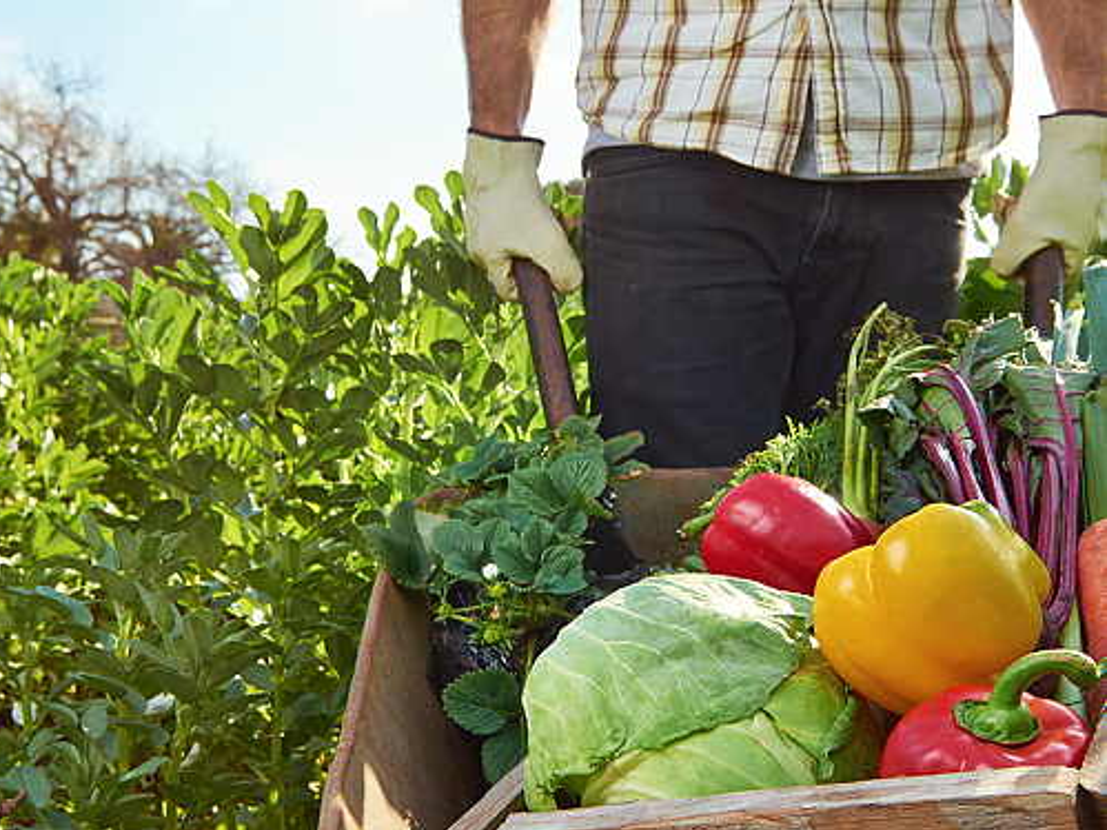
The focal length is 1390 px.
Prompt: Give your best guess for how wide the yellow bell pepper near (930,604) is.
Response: 10.9 cm

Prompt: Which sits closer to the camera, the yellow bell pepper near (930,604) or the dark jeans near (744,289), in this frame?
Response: the yellow bell pepper

